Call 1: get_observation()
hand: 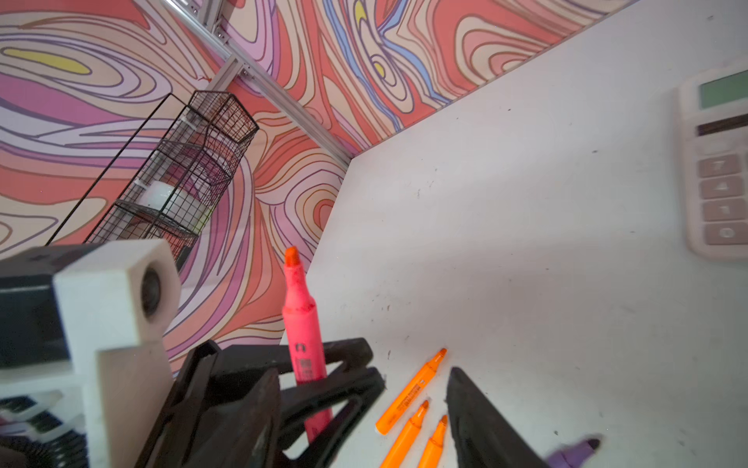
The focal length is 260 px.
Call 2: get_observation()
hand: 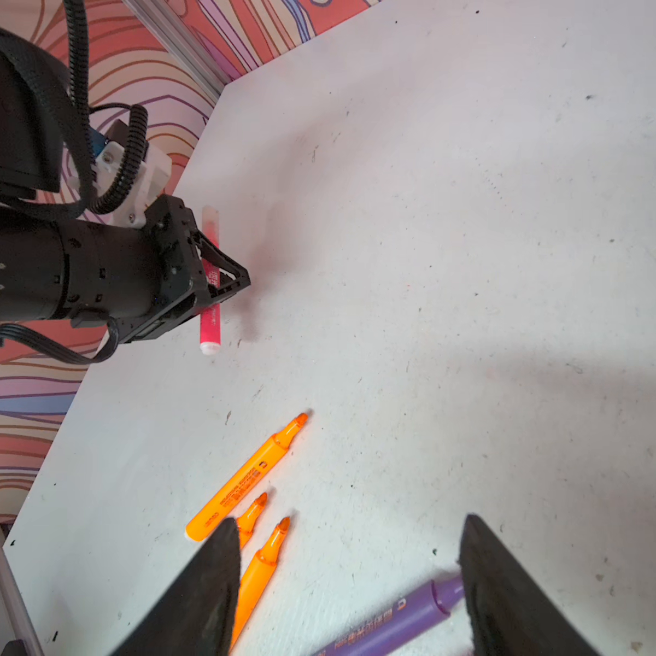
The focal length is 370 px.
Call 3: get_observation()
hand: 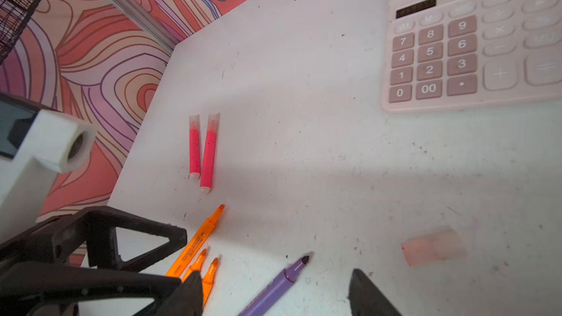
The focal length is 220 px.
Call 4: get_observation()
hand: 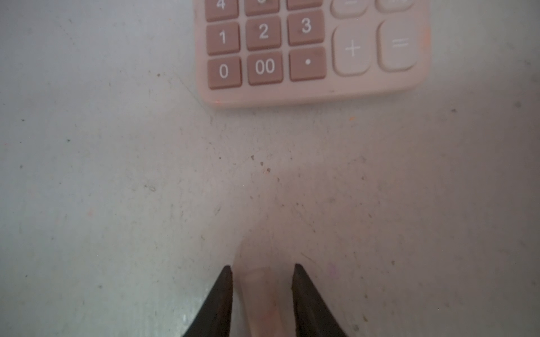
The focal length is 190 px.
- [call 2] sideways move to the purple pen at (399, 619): 27 millimeters to the right.
